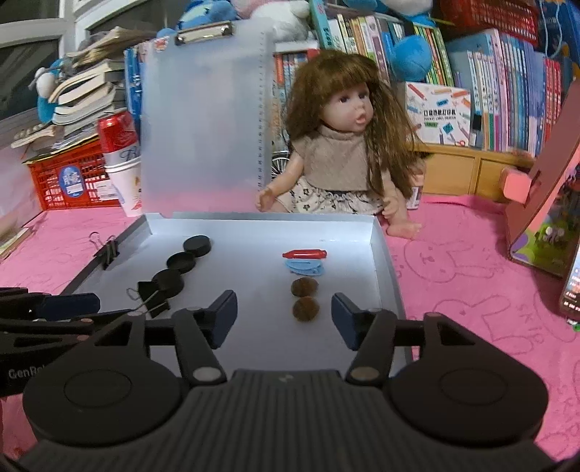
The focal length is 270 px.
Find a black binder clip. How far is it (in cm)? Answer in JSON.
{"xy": [107, 251], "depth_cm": 25.7}
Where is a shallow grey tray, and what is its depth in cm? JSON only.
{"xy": [244, 261], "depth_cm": 27.8}
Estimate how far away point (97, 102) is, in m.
0.357
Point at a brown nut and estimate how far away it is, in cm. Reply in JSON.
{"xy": [305, 285], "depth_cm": 22.8}
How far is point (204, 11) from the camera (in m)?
0.352
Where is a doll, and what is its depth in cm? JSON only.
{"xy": [351, 161], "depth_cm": 32.4}
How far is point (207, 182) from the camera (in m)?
0.381
